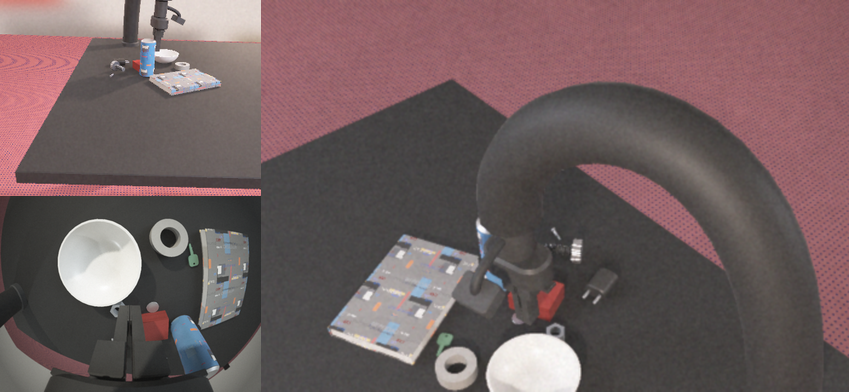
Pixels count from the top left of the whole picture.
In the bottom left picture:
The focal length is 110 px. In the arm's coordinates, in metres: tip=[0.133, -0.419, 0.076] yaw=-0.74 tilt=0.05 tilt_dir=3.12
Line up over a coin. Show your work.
Coin: pixel (152, 307)
Going straight down, the gripper lands at: (131, 293)
Error right in the picture ≈ 0.041 m
Error up in the picture ≈ -0.026 m
Picture right, in the arm's axes = (cos(yaw), sin(yaw)) = (cos(-0.74), sin(-0.74)) = (0.738, -0.674)
Picture up, in the arm's axes = (-sin(yaw), cos(yaw)) = (0.674, 0.738)
Move = error right × picture right + error up × picture up = 0.041 × (0.738, -0.674) + (-0.026) × (0.674, 0.738) = (0.013, -0.047) m
Goal = tip + move = (0.133, -0.419) + (0.013, -0.047) = (0.146, -0.466) m
Length of the move = √(0.013² + (-0.047)²) = 0.049 m
Lined up before moving (within 0.02 m)? 0.049 ≥ 0.02, so no
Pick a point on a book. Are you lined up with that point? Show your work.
Book: pixel (222, 275)
Going straight down, the gripper lands at: (131, 293)
Error right in the picture ≈ 0.175 m
Error up in the picture ≈ 0.050 m
Picture right, in the arm's axes = (cos(yaw), sin(yaw)) = (cos(-0.74), sin(-0.74)) = (0.738, -0.674)
Picture up, in the arm's axes = (-sin(yaw), cos(yaw)) = (0.674, 0.738)
Move = error right × picture right + error up × picture up = 0.175 × (0.738, -0.674) + 0.050 × (0.674, 0.738) = (0.163, -0.081) m
Goal = tip + move = (0.133, -0.419) + (0.163, -0.081) = (0.296, -0.500) m
Length of the move = √(0.163² + (-0.081)²) = 0.182 m
Lined up (within 0.02 m)? 0.182 ≥ 0.02, so no
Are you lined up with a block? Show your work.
Block: pixel (156, 326)
Going straight down, the gripper lands at: (131, 293)
Error right in the picture ≈ 0.046 m
Error up in the picture ≈ -0.050 m
Picture right, in the arm's axes = (cos(yaw), sin(yaw)) = (cos(-0.74), sin(-0.74)) = (0.738, -0.674)
Picture up, in the arm's axes = (-sin(yaw), cos(yaw)) = (0.674, 0.738)
Move = error right × picture right + error up × picture up = 0.046 × (0.738, -0.674) + (-0.050) × (0.674, 0.738) = (0.000, -0.068) m
Goal = tip + move = (0.133, -0.419) + (0.000, -0.068) = (0.133, -0.487) m
Length of the move = √(0.000² + (-0.068)²) = 0.068 m
Lined up (within 0.02 m)? 0.068 ≥ 0.02, so no
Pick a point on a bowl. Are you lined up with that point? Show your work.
Bowl: pixel (99, 262)
Going straight down, the gripper lands at: (131, 293)
Error right in the picture ≈ -0.052 m
Error up in the picture ≈ 0.055 m
Picture right, in the arm's axes = (cos(yaw), sin(yaw)) = (cos(-0.74), sin(-0.74)) = (0.738, -0.674)
Picture up, in the arm's axes = (-sin(yaw), cos(yaw)) = (0.674, 0.738)
Move = error right × picture right + error up × picture up = -0.052 × (0.738, -0.674) + 0.055 × (0.674, 0.738) = (-0.001, 0.076) m
Goal = tip + move = (0.133, -0.419) + (-0.001, 0.076) = (0.132, -0.343) m
Length of the move = √((-0.001)² + 0.076²) = 0.076 m
Lined up (within 0.02 m)? 0.076 ≥ 0.02, so no
